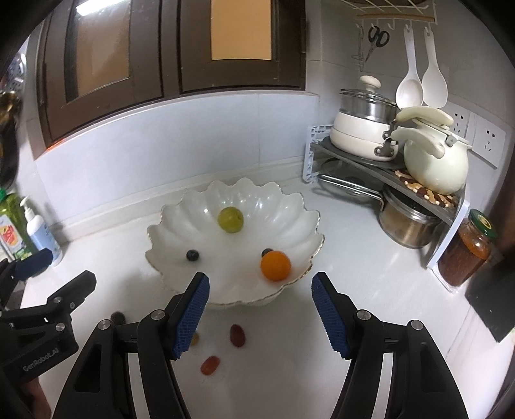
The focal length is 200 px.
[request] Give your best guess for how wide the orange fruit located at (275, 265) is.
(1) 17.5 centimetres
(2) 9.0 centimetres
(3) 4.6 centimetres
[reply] 3
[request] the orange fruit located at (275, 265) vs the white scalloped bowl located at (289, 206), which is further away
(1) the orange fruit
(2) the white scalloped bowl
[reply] 2
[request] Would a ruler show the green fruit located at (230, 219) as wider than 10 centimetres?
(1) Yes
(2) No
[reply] 2
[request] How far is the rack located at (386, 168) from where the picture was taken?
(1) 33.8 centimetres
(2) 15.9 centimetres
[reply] 1
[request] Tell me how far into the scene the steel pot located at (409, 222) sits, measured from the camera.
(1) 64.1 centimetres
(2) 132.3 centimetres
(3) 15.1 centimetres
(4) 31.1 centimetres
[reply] 4
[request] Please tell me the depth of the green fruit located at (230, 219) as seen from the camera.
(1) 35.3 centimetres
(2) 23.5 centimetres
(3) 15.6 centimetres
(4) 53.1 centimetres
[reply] 1
